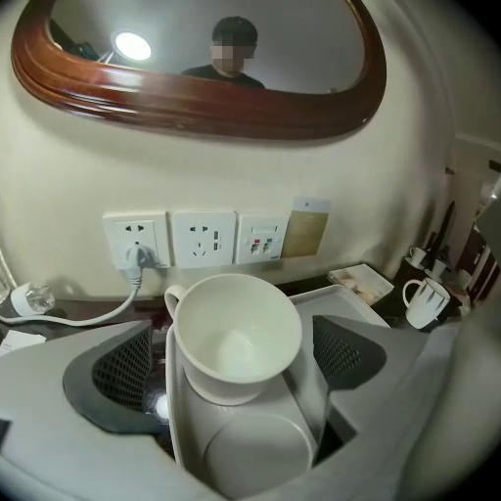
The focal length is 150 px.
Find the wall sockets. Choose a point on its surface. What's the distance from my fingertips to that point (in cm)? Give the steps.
Where the fingertips would meet: pixel (244, 314), depth: about 11.0 cm
Wall sockets: pixel (201, 239), depth: about 21.0 cm
Forward = object depth - fingertip depth = 21.0 - 11.0 = 10.0 cm
Right of the fingertips: about -5.6 cm
Down from the fingertips: about -6.5 cm
Total distance = sqrt(forward^2 + right^2 + down^2) = sqrt(10.0^2 + (-5.6)^2 + (-6.5)^2) = 13.2 cm
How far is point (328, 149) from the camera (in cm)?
20.9
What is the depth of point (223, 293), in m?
0.115
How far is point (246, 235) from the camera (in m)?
0.230
